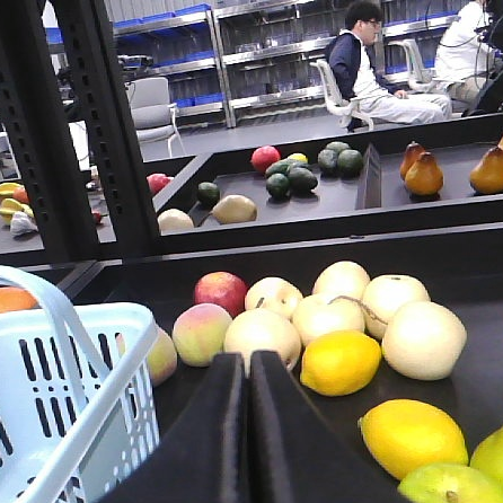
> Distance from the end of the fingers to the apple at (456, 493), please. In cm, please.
30.3cm
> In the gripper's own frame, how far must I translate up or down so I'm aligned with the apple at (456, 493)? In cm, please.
down 20.2cm
